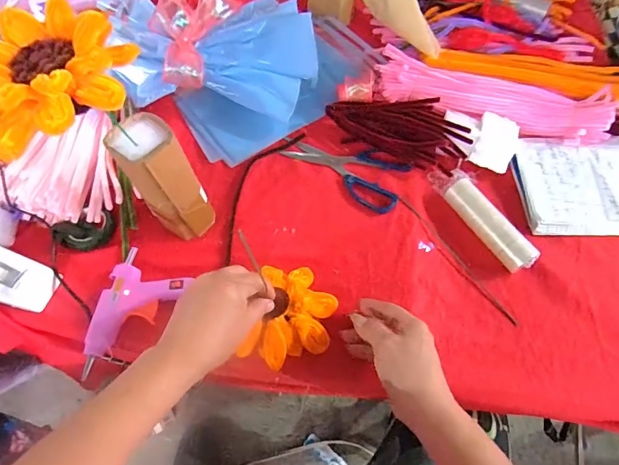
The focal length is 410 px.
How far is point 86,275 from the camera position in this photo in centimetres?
47.9

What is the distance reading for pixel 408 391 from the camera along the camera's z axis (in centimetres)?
33.3

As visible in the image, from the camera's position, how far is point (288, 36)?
0.546m

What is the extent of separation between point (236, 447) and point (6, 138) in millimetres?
704

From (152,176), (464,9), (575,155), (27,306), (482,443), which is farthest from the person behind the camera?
(464,9)

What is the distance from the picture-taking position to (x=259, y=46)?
53.6 centimetres

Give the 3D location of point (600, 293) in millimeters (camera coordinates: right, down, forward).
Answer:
(332, 69, 464)

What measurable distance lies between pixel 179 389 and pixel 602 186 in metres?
0.534

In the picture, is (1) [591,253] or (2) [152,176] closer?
(2) [152,176]

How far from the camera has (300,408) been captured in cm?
87.7

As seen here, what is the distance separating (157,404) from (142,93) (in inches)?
14.76

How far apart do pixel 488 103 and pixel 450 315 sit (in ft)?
0.971

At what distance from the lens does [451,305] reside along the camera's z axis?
1.506ft

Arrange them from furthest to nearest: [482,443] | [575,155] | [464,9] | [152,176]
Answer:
[464,9]
[575,155]
[152,176]
[482,443]

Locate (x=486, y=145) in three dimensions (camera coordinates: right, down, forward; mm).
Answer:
(231, -113, 531)

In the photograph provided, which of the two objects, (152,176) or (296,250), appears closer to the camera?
(152,176)

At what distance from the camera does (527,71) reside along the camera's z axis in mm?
584

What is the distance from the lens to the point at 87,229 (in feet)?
1.623

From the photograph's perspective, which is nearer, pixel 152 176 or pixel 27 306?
pixel 152 176

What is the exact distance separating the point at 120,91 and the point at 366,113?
35.3 cm

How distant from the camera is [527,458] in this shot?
0.828 metres

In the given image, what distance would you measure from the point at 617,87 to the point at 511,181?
0.744ft

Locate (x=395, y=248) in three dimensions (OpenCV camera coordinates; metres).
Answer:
(0.103, 0.019, 0.487)
